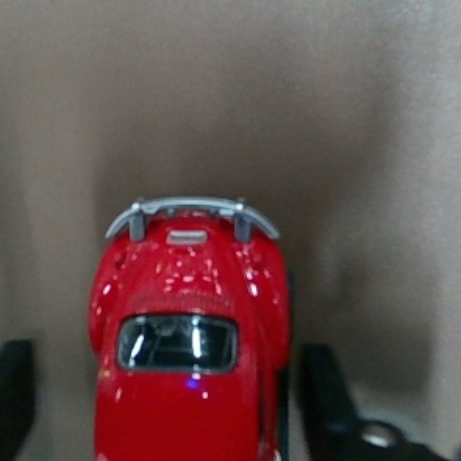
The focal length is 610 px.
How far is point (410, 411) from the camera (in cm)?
15.0
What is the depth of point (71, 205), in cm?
15.1
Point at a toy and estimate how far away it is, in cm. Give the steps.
Pixel: (189, 289)
Edges: (99, 360), (288, 360)
Size in pixels = 288 − 99 = 189 px
Actual size ≈ 3.9 cm
Distance = focal length × actual size / size in pixels = 610 × 3.9 / 189 = 12.6 cm
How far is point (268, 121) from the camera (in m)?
0.142
